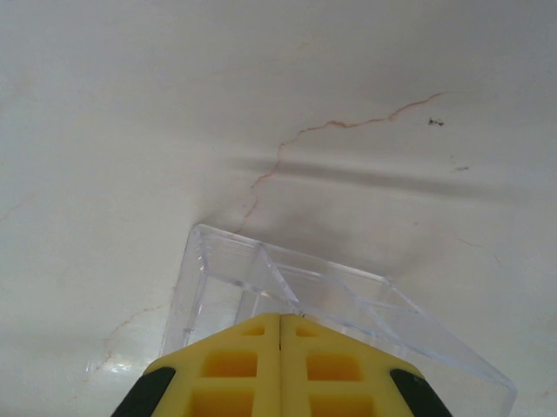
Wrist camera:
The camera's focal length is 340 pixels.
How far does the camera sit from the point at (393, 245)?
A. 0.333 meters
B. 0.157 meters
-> B.
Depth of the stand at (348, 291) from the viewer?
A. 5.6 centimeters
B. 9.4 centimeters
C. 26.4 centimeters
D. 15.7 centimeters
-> D.
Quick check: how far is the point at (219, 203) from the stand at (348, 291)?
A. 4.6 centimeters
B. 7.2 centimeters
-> B.
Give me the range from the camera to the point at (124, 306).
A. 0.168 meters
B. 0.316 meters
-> A.
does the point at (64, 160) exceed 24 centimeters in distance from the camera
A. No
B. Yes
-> A.
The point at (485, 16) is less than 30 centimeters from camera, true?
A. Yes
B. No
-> A.
